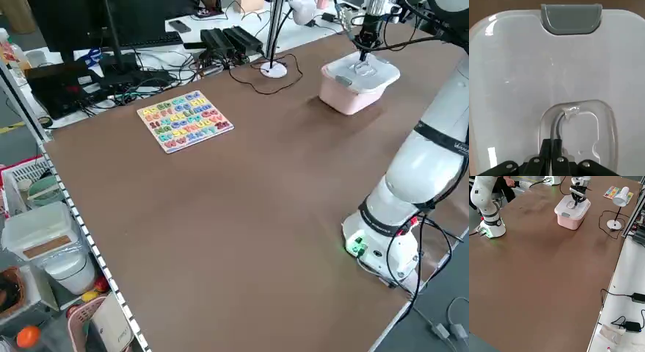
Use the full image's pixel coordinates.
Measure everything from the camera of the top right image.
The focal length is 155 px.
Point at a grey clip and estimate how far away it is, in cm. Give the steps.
Pixel: (571, 19)
Edges: (542, 19), (600, 19)
Size in the image = 600 - 542 = 58 px
Real size ~ 6.4 cm
Depth = focal length * real size / size in the image = 155 * 6.4 / 58 = 17.1 cm
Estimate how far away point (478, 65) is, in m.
0.159
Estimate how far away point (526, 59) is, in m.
0.167
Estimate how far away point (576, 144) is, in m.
0.190
